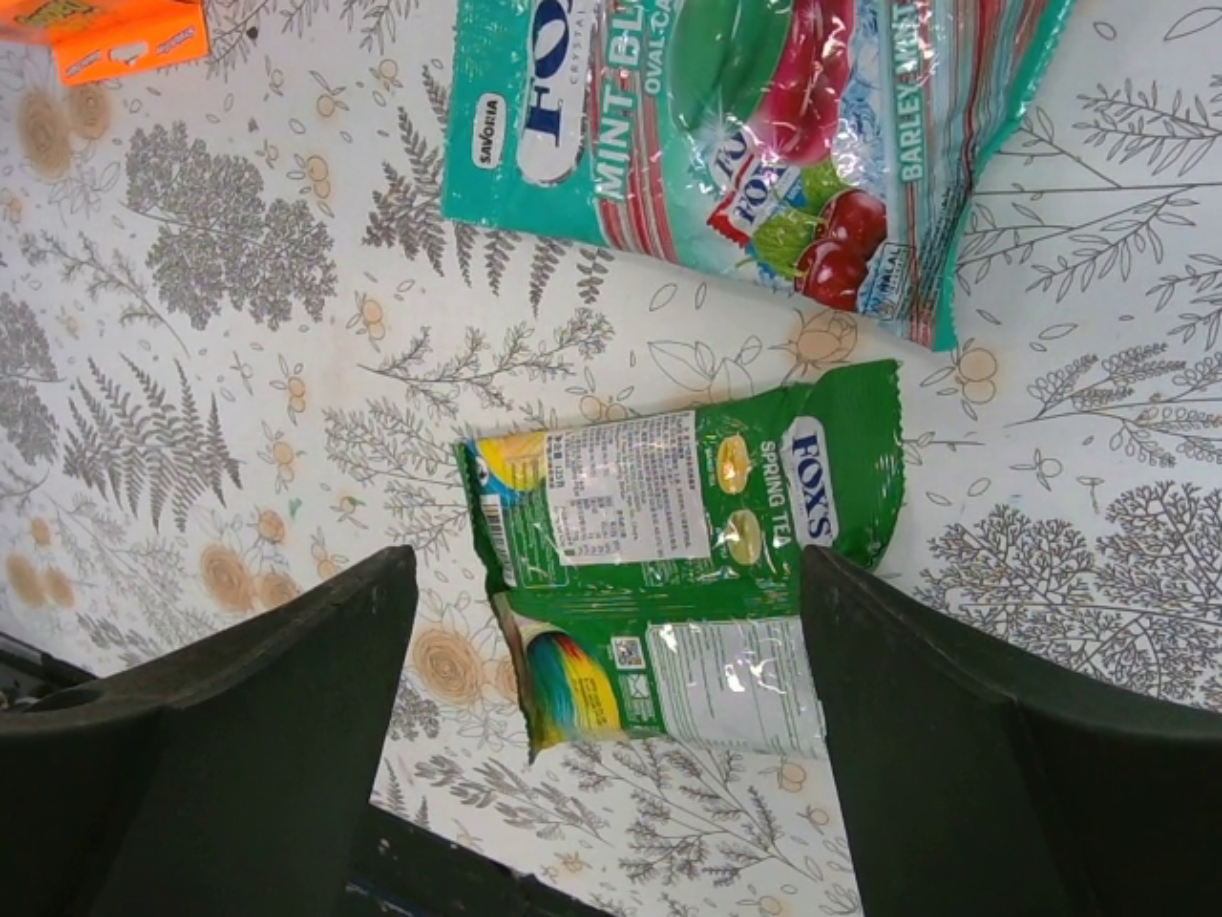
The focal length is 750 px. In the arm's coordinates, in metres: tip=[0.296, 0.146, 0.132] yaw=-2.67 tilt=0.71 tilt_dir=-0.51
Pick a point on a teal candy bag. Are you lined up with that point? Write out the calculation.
Teal candy bag: at (783, 144)
Going straight down, the gripper lands at: (748, 443)
Error right in the image ≈ 0.008 m
Error up in the image ≈ 0.087 m
Image right, in the arm's axes = (cos(yaw), sin(yaw)) = (cos(-2.67), sin(-2.67)) = (-0.891, -0.454)
Image up, in the arm's axes = (-sin(yaw), cos(yaw)) = (0.454, -0.891)
Move = error right × image right + error up × image up = 0.008 × (-0.891, -0.454) + 0.087 × (0.454, -0.891) = (0.032, -0.081) m
New position = tip + move = (0.296, 0.146) + (0.032, -0.081) = (0.328, 0.065) m
Length of the move = √(0.032² + (-0.081)²) = 0.087 m
Lined up (within 0.02 m)? 0.087 ≥ 0.02, so no
